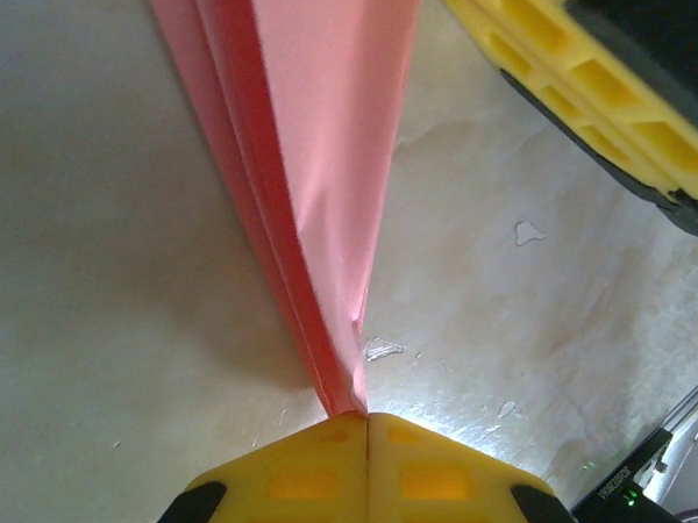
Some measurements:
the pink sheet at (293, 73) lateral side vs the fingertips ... Left
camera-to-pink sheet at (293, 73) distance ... 60 mm
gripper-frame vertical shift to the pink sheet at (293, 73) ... Up by 69 mm
